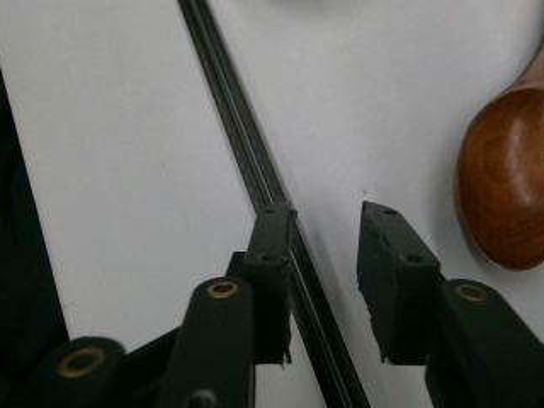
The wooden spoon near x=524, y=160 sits 12 centimeters from the camera.
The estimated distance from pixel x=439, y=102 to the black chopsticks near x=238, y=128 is 8 centimeters.
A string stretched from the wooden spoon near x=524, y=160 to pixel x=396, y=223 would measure 7 centimeters.
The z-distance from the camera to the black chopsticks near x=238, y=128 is 14 centimeters.
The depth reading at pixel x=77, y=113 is 15 centimeters.
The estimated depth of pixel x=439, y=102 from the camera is 13 centimeters.
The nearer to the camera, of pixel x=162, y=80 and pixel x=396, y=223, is pixel x=396, y=223.
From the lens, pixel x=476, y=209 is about 12 centimeters away.
